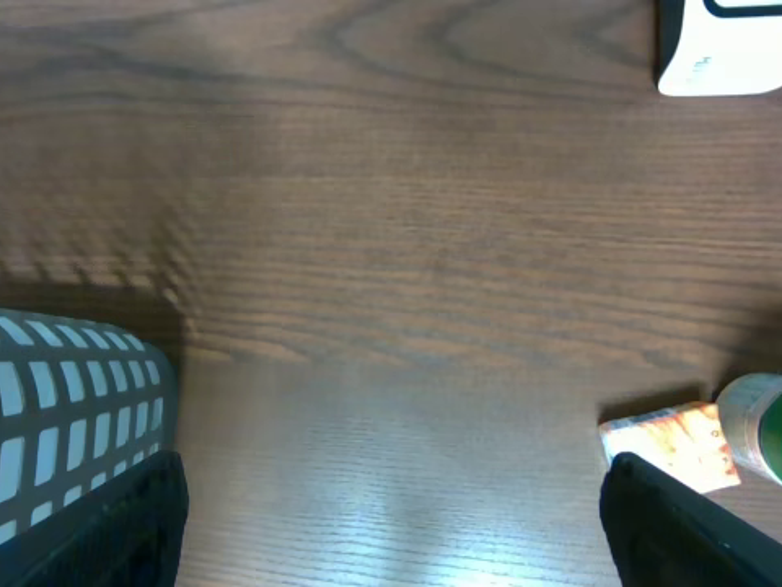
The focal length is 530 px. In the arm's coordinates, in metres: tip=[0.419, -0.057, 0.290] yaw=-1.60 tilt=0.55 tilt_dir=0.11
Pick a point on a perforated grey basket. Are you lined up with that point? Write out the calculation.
Perforated grey basket: pixel (21, 400)
Going straight down, the gripper lands at: (422, 375)
Error right in the picture ≈ -0.168 m
Error up in the picture ≈ -0.002 m
Picture right, in the arm's axes = (cos(yaw), sin(yaw)) = (cos(-1.60), sin(-1.60)) = (-0.029, -1.000)
Picture up, in the arm's axes = (-sin(yaw), cos(yaw)) = (1.000, -0.029)
Move = error right * picture right + error up * picture up = -0.168 * (-0.029, -1.000) + (-0.002) * (1.000, -0.029) = (0.003, 0.168) m
Goal = tip + move = (0.419, -0.057) + (0.003, 0.168) = (0.422, 0.111) m
Length of the move = sqrt(0.003^2 + 0.168^2) = 0.168 m
Lined up (within 0.02 m)? 0.168 >= 0.02, so no
